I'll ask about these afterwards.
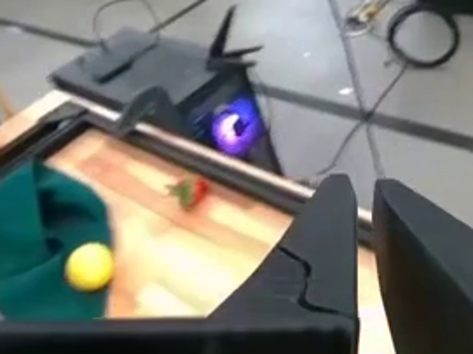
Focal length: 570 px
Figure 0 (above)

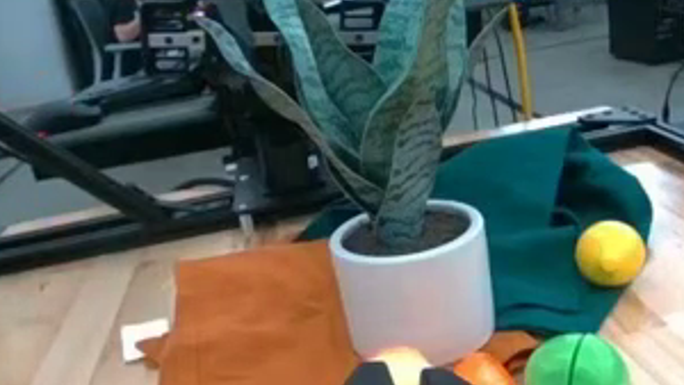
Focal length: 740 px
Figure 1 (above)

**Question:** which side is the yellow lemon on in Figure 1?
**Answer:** Right

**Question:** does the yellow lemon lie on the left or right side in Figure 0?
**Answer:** Left

